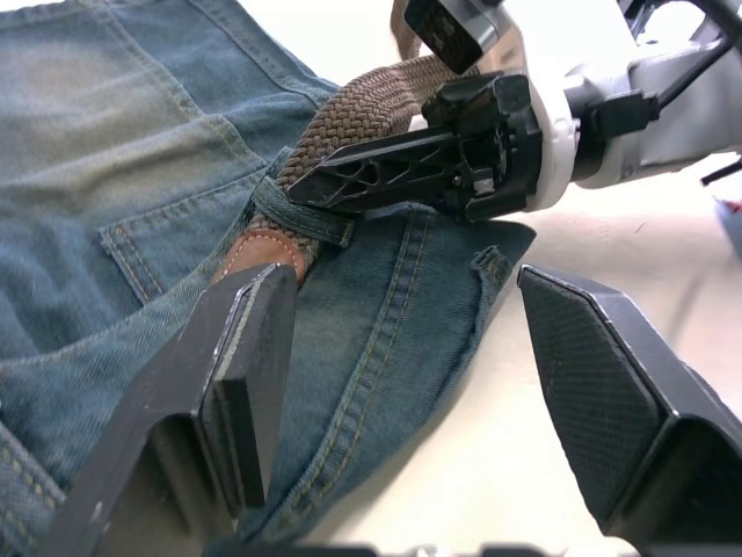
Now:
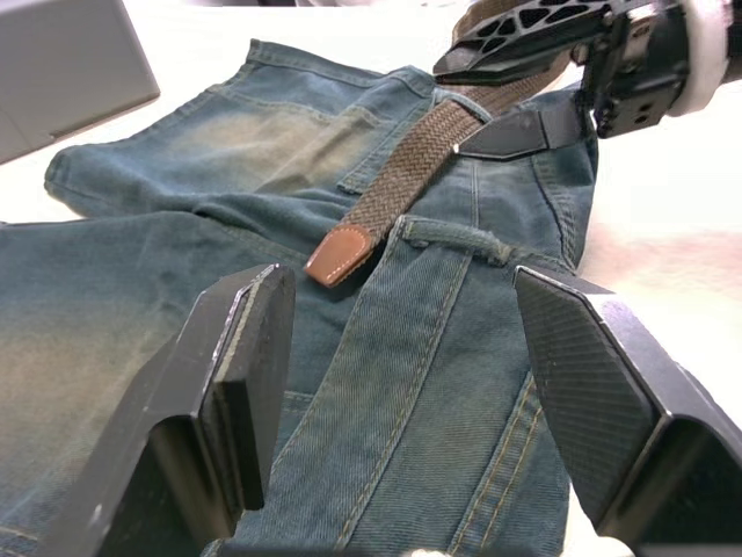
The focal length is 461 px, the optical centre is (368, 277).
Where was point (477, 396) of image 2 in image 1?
[305, 330]
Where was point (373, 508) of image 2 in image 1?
hidden
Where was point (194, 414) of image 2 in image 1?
on the gripper
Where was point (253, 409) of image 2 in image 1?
on the gripper
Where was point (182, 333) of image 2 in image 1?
on the gripper
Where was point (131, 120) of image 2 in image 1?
out of view
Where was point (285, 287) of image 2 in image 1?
on the gripper
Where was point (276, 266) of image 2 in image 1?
on the gripper
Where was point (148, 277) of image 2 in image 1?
out of view
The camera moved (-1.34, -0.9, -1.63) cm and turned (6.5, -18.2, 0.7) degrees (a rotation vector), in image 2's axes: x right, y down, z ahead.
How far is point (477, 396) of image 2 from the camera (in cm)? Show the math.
In image 1: (305, 330)
Lens distortion: small
With the camera's turn undone = (305, 330) rotated by (-6.5, 18.2, -0.7) degrees = (454, 385)
Disparity in x = 454 - 477 = -23 px
Pixels from centre = 454 - 368 = 86 px
Depth = (focal length · move right - pixels from centre · move ahead) / disparity = (461 · (-1.34) - 86 · (-1.63)) / (-23) = (-617.74 - (-140.18)) / (-23) = -477.56 / (-23) = 20.8 cm
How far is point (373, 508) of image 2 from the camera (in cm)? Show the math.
In image 1: hidden, so can't triangulate
Depth ≈ 18.5 cm
